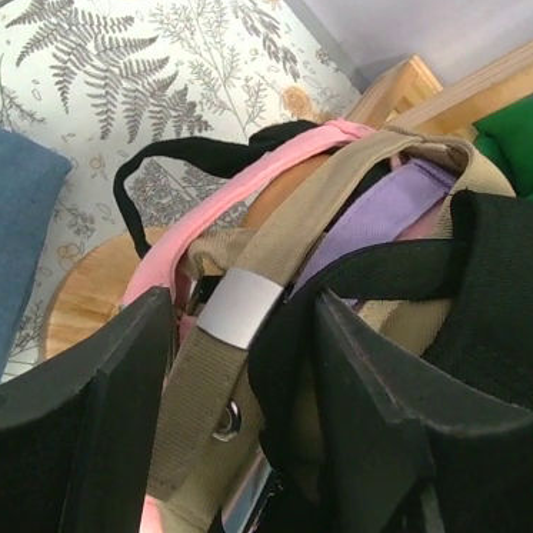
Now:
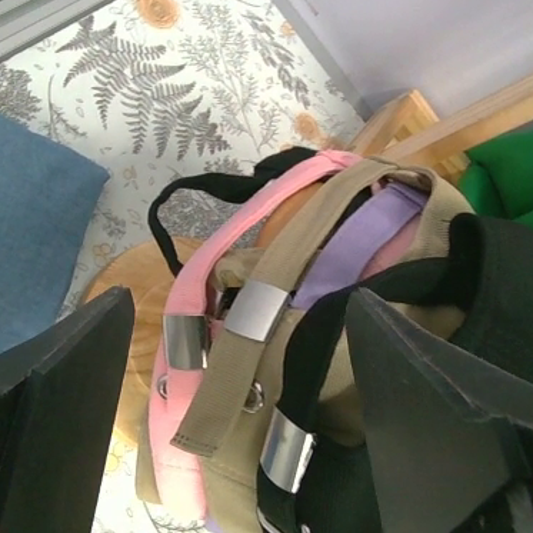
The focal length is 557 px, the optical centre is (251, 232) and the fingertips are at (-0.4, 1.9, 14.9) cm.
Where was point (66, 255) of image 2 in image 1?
[23, 259]
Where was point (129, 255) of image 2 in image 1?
[99, 254]
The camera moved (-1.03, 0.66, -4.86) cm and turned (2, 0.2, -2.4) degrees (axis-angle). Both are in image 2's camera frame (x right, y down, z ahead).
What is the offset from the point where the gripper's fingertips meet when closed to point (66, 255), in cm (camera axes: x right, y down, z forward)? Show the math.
Same point in image 1: (23, 259)
Lens distortion: small
With the camera's turn undone = (23, 259) rotated by (-2, -0.2, 2.4) degrees = (19, 269)
Parallax in x = 19 - 66 = -47 px
Pixels from centre = 19 - 251 = -232 px
Depth = (focal length × move right - pixels from centre × move ahead) / parallax = (557 × (-1.03) - (-232) × (-4.86)) / (-47) = (-573.71 - 1127.52) / (-47) = -1701.23 / (-47) = 36.2 cm
Right of the camera = (x - centre x) × depth / focal length = (66 - 251) × 36.2 / 557 = -12.0 cm
Down from the camera = (y - centre y) × depth / focal length = (255 - 232) × 36.2 / 557 = 1.5 cm
From the fingertips = (right, down, depth) - fingertips = (-12.0, 1.5, 36.2) - (-0.4, 1.9, 14.9) = (-11.6, -0.4, 21.3) cm
If I closed now, would that point be between the fingertips? no
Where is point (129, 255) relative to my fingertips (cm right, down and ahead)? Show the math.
Same point in image 1: (99, 254)
Lens distortion: small
With the camera's turn undone = (99, 254) rotated by (-2, -0.2, 2.4) degrees = (95, 267)
Parallax in x = 95 - 129 = -34 px
Pixels from centre = 95 - 251 = -156 px
Depth = (focal length × move right - pixels from centre × move ahead) / parallax = (557 × (-1.03) - (-156) × (-4.86)) / (-34) = (-573.71 - 758.16) / (-34) = -1331.87 / (-34) = 39.2 cm
Right of the camera = (x - centre x) × depth / focal length = (129 - 251) × 39.2 / 557 = -8.6 cm
Down from the camera = (y - centre y) × depth / focal length = (255 - 232) × 39.2 / 557 = 1.6 cm
From the fingertips = (right, down, depth) - fingertips = (-8.6, 1.6, 39.2) - (-0.4, 1.9, 14.9) = (-8.2, -0.3, 24.3) cm
If I closed now, would that point be between the fingertips? no
